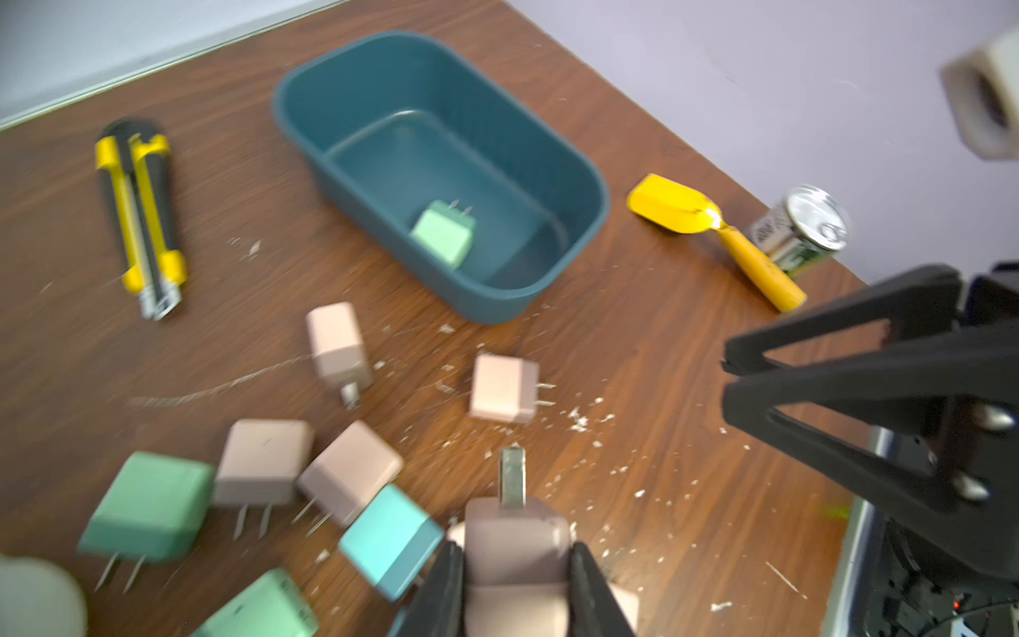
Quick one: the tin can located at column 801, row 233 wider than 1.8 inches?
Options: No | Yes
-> Yes
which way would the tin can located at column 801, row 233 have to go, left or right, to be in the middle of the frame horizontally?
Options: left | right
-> left
